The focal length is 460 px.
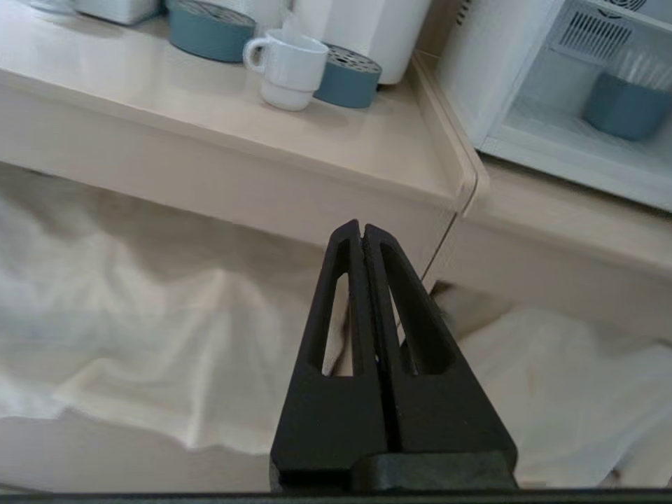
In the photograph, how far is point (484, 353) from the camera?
73.5 cm

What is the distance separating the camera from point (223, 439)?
73.0cm

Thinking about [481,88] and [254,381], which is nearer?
[481,88]

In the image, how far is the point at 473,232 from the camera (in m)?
0.503

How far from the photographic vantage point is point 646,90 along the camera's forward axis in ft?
2.166

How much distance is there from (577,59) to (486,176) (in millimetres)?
392

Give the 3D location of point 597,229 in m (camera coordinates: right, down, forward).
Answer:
(0.303, -0.026, 0.534)

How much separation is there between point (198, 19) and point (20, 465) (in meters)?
0.852

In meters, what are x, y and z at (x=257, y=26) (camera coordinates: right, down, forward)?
(-0.121, -0.348, 0.699)

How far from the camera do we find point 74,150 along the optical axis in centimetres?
46.0

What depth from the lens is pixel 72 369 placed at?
710 millimetres

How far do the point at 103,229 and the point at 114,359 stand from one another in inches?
8.35

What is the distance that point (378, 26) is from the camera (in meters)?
0.656

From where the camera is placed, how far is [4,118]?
1.450 feet

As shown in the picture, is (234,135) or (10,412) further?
(10,412)

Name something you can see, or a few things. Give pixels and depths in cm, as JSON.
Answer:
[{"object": "cup", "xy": [288, 67], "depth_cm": 50.4}]

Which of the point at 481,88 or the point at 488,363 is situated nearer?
the point at 481,88

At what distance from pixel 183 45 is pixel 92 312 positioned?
42.5 cm
